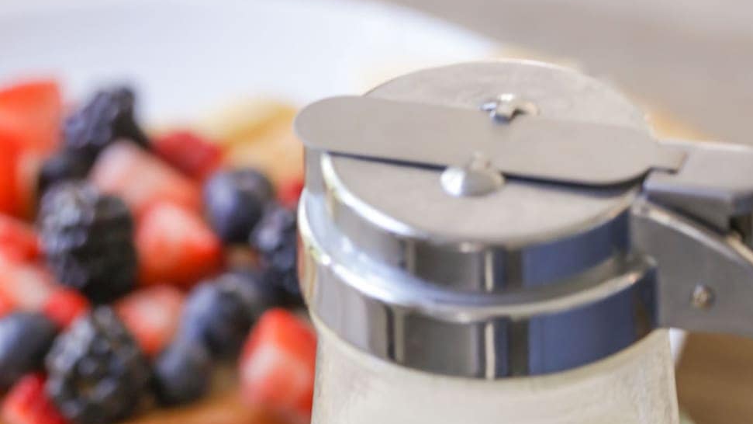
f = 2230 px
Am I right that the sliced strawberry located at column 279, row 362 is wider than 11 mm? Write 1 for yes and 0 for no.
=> 1
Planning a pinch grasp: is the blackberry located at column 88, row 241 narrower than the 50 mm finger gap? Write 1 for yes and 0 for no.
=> 1
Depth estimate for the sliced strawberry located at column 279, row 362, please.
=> Roughly 485 mm
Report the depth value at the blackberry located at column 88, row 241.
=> Roughly 507 mm
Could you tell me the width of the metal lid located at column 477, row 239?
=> Roughly 44 mm
